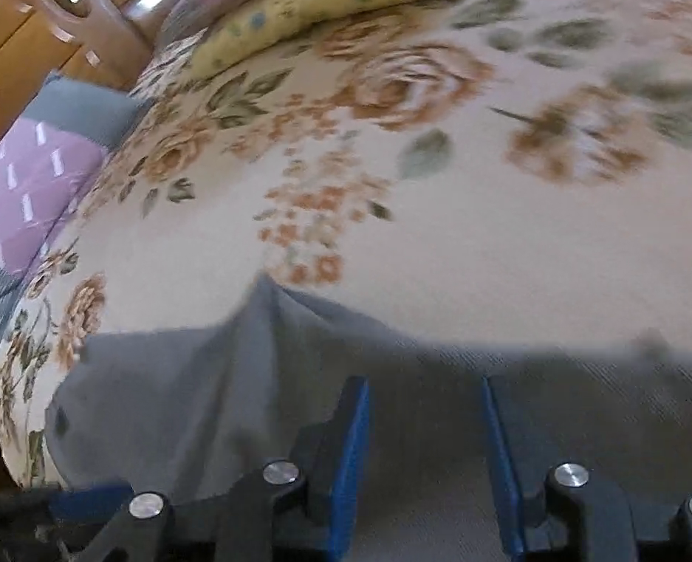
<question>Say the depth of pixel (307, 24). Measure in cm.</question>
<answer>It's 54.7 cm away.</answer>
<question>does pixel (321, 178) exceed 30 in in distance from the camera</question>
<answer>nope</answer>
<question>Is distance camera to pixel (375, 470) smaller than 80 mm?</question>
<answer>nope</answer>
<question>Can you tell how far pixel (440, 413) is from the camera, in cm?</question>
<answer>17.6 cm from the camera.</answer>
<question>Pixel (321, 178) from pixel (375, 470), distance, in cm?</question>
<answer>Somewhere around 25.1 cm.</answer>
